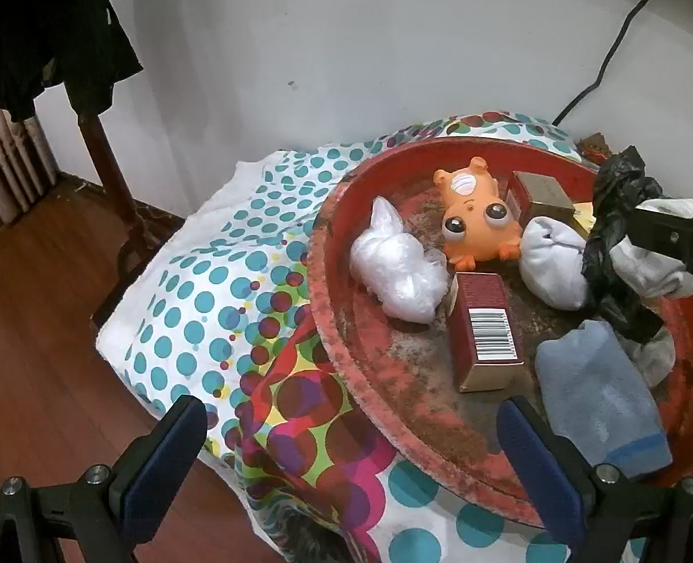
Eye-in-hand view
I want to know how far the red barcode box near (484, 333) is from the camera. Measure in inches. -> Roughly 6.7 inches
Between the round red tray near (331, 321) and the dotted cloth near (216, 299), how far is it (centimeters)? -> Roughly 23.7 centimeters
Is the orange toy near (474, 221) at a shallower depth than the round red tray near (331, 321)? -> No
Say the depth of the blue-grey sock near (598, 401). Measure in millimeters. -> Roughly 137 millimeters
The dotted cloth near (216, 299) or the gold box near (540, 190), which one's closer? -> The gold box
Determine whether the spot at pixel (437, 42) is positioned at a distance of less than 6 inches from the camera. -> No
